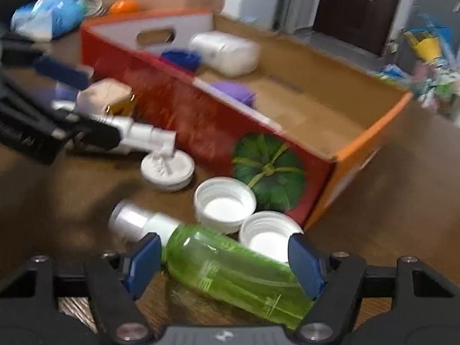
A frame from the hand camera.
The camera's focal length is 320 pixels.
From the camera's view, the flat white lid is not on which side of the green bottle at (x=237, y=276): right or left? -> right
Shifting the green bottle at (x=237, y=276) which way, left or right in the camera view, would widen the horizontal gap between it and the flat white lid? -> right
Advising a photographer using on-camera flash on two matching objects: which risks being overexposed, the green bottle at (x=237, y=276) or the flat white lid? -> the green bottle
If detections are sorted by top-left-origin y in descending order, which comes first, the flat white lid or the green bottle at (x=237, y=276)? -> the green bottle
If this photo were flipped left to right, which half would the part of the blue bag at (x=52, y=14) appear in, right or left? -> right
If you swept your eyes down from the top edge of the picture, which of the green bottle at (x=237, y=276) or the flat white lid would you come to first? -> the flat white lid
